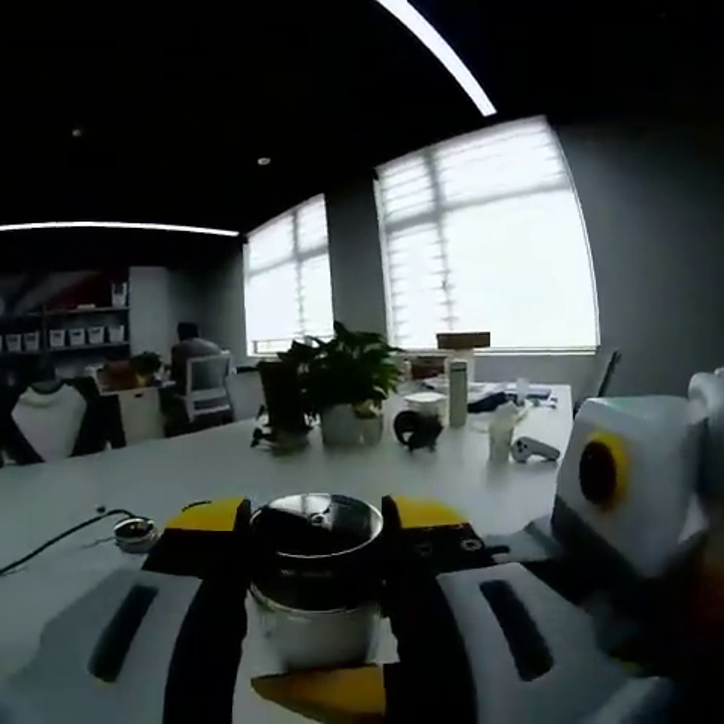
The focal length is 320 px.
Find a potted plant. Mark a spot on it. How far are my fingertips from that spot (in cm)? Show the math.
Where the fingertips would meet: at (313, 481), depth ≈ 12.4 cm
Potted plant: at (347, 373), depth ≈ 90.5 cm
Ahead = object depth - fingertip depth = 90.5 - 12.4 = 78.1 cm
Right of the fingertips ≈ 8.4 cm
Down from the fingertips ≈ -0.9 cm
Total distance = sqrt(ahead^2 + right^2 + down^2) = sqrt(78.1^2 + 8.4^2 + (-0.9)^2) = 78.6 cm
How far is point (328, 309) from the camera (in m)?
3.229
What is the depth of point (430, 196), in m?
2.250
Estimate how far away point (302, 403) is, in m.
0.961
